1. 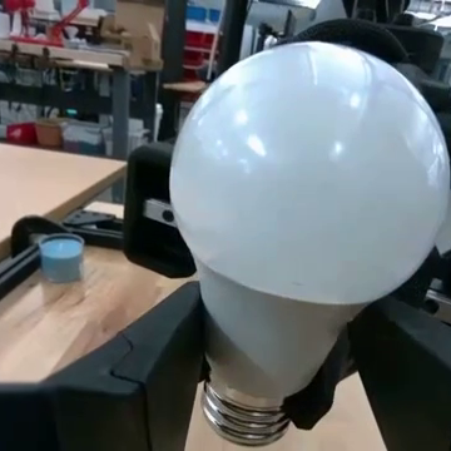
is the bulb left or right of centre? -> Right.
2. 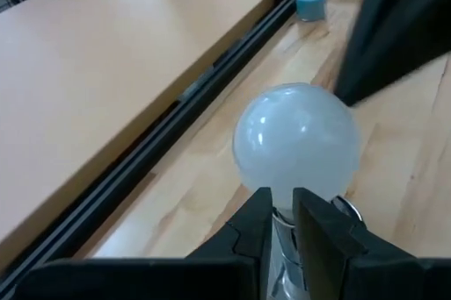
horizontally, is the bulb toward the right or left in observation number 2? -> Right.
